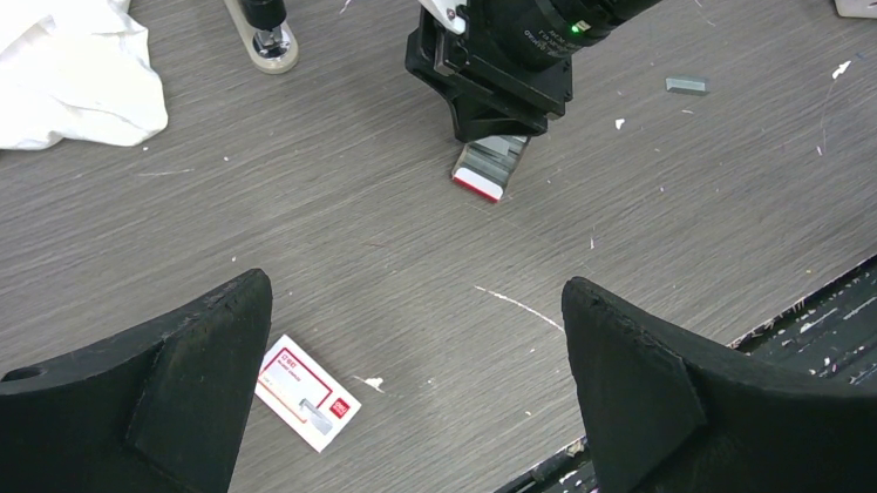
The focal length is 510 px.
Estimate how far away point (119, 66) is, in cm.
34.3
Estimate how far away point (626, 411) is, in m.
0.101
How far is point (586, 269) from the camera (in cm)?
37.9
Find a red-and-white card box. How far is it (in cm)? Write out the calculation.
Position in the image: (299, 390)
Endpoints: (280, 417), (324, 369)
Size in pixels = √((324 − 280)² + (417 − 369)²) = 65 px
Physical size ≈ 3.9 cm
Depth = focal length × physical size / size in pixels = 510 × 3.9 / 65 = 30.6 cm
